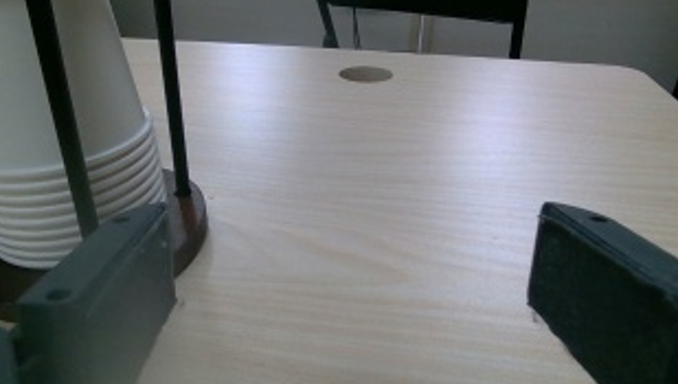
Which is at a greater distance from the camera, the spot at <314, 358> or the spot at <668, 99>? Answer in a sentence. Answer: Of the spot at <314, 358> and the spot at <668, 99>, the one with the larger depth is the spot at <668, 99>.
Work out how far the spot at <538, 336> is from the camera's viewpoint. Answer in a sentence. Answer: The estimated depth of the spot at <538, 336> from the camera is 17.5 cm.
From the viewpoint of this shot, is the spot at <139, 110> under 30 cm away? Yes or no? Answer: Yes
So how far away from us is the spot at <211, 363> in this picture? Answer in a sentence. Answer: From the viewpoint of this photo, the spot at <211, 363> is 16.0 cm away.
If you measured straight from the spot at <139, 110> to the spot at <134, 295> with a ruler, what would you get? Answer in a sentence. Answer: distance from the spot at <139, 110> to the spot at <134, 295> is roughly 12.7 cm
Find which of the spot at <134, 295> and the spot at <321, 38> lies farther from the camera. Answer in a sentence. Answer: Of the two, the spot at <134, 295> and the spot at <321, 38>, the farther is the spot at <321, 38>.
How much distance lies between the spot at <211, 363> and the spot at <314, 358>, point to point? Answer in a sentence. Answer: In the real scene, the spot at <211, 363> and the spot at <314, 358> are separated by 3.5 cm, point to point.
